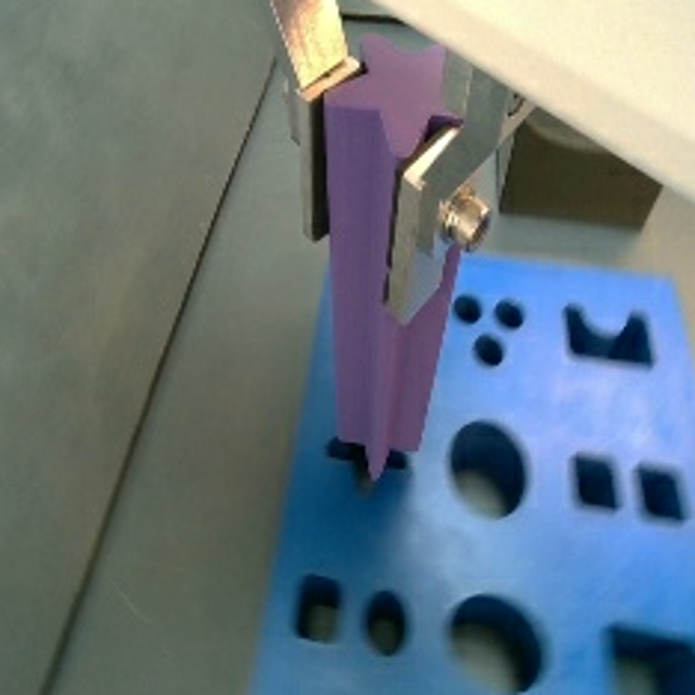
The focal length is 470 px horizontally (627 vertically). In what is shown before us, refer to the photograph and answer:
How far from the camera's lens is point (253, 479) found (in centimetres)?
30.6

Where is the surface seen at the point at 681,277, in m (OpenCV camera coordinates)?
(0.262, -0.041, 0.366)

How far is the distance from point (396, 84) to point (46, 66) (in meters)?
0.308

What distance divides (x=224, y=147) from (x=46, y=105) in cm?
15.7

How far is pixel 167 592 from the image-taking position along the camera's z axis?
0.907 feet

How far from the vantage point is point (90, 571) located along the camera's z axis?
284 millimetres

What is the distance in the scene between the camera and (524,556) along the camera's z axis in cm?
23.1

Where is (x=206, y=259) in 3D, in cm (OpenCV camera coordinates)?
(-12.1, -5.6, 39.5)

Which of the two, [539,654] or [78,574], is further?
[78,574]

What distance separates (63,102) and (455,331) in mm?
298

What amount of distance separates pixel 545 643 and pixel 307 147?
0.638 ft

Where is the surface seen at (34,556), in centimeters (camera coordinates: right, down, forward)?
(-17.7, 8.9, 25.8)

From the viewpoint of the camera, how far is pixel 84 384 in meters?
0.299

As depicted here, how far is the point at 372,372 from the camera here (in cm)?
17.9

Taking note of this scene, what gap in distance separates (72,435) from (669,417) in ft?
1.160

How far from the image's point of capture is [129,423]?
318 millimetres

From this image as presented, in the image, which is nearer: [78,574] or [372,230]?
[372,230]

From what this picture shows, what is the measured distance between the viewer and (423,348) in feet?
0.576

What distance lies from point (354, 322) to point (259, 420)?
0.172 meters

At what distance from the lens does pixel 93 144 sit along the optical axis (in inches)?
13.23

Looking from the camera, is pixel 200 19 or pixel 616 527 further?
pixel 200 19

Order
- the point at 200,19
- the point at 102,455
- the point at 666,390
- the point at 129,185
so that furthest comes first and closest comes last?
the point at 200,19 → the point at 129,185 → the point at 102,455 → the point at 666,390

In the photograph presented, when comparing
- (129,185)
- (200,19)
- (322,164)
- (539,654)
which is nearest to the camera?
(322,164)
